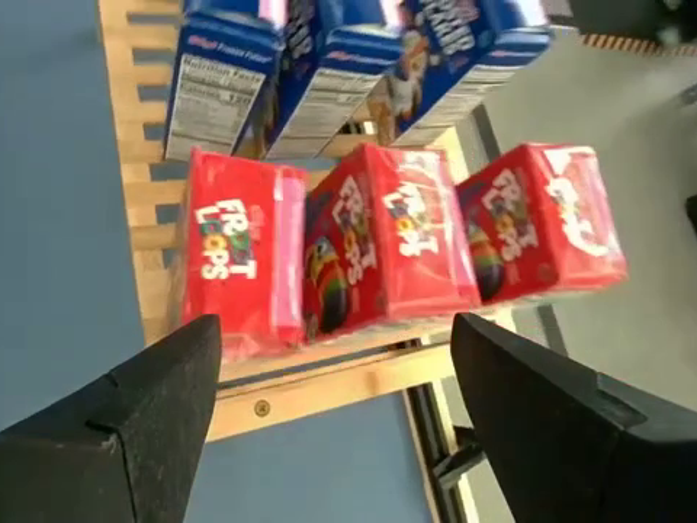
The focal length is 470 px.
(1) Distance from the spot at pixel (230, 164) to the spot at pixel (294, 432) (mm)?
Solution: 331 millimetres
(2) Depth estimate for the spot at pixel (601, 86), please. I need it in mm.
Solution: 2403 millimetres
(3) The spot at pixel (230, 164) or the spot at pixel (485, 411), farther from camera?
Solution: the spot at pixel (230, 164)
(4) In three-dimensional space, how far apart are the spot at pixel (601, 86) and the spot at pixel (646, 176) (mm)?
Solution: 484 millimetres
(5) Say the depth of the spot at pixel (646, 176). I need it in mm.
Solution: 2342 millimetres
